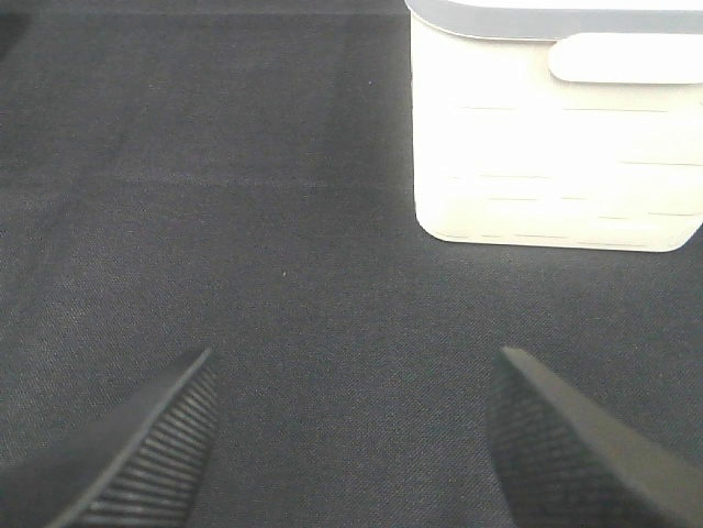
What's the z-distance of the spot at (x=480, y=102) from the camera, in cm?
33.5 cm
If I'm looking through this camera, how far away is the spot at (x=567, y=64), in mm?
300 mm
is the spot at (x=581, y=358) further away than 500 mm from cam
No
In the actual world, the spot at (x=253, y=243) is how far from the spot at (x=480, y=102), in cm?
22.2 cm
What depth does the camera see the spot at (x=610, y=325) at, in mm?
406 mm
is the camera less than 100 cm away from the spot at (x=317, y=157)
Yes
